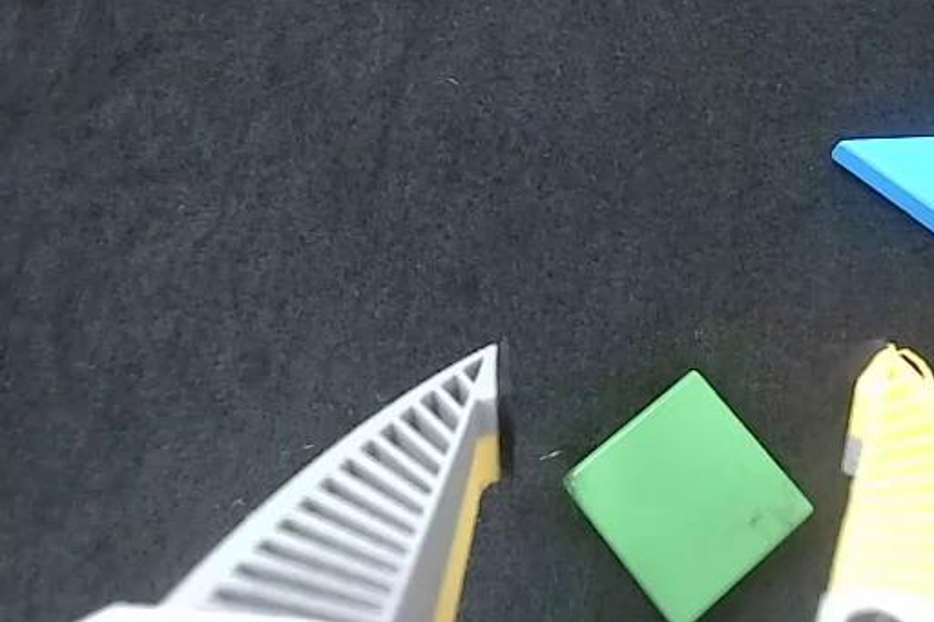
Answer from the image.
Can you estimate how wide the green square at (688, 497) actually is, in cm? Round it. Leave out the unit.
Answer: 4
